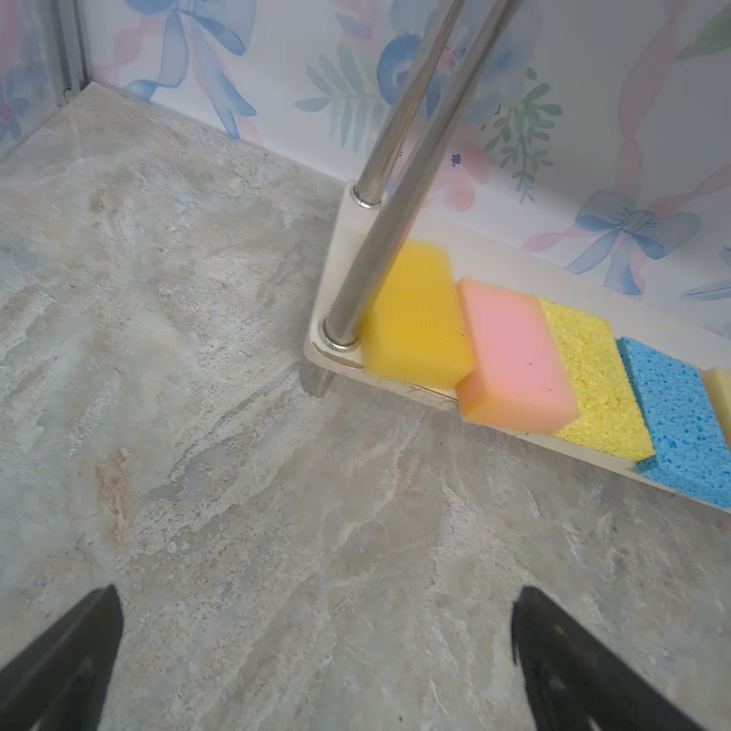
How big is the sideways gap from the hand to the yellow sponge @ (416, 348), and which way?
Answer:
67 mm right, more or less.
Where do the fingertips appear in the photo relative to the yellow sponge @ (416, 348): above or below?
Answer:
The fingertips appear below the yellow sponge @ (416, 348) in the photo.
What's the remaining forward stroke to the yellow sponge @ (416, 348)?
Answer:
175 mm from the fingertips.
